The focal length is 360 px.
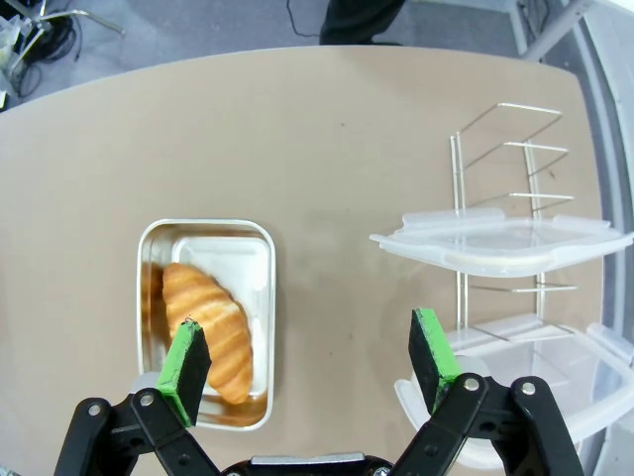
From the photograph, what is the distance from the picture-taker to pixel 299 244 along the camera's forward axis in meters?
0.347

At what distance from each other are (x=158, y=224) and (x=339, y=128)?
196 mm

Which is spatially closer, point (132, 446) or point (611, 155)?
point (132, 446)

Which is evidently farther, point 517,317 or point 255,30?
point 255,30

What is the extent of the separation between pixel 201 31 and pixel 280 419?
149.3cm

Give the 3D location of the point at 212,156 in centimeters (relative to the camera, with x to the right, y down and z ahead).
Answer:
(-10.9, -9.3, 35.5)

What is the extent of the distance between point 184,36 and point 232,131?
1.288 m

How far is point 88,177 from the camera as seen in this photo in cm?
36.2

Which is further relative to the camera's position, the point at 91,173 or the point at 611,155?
the point at 611,155

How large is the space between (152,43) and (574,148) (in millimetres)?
1592

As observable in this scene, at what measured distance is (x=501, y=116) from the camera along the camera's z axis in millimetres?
340

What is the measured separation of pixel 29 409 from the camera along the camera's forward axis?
1.172 feet

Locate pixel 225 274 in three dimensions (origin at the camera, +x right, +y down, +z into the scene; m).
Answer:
(-0.091, 0.028, 0.349)

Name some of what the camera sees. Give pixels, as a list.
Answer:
- clear plastic lids [501,243]
- wire rack [456,188]

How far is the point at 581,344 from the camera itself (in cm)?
28.3

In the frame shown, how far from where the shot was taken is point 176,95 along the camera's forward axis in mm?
360

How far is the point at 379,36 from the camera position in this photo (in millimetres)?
1246

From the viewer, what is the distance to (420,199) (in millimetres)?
341
